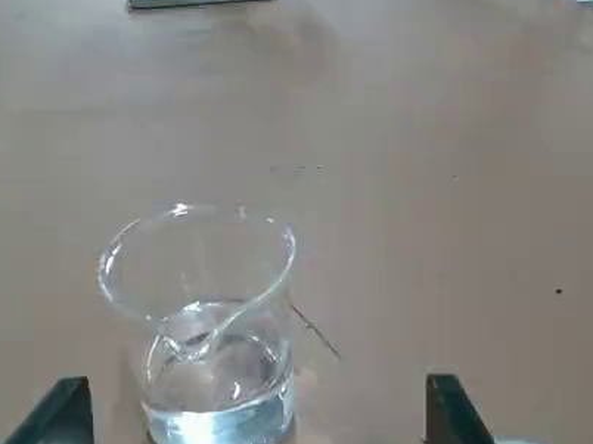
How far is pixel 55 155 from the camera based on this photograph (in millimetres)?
380

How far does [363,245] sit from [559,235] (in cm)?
10.0

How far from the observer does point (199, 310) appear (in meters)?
0.240

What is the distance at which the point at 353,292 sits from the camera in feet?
0.854

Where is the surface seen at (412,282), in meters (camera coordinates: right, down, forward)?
(0.053, 0.027, 0.264)

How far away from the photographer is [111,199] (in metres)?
0.332

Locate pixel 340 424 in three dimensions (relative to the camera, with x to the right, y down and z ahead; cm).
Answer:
(1.5, 7.0, 20.5)

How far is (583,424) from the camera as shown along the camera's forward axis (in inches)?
7.93

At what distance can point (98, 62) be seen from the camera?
53.2 cm

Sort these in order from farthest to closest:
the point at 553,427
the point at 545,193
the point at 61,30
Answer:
the point at 61,30 → the point at 545,193 → the point at 553,427

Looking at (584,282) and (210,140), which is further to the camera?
(210,140)

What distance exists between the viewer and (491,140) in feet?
1.231

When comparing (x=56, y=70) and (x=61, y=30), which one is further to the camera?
(x=61, y=30)

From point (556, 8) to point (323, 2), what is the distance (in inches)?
10.76

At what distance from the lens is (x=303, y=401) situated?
21.4cm

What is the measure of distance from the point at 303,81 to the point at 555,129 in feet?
0.658

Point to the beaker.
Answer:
(201,338)

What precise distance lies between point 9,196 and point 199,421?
0.734 feet
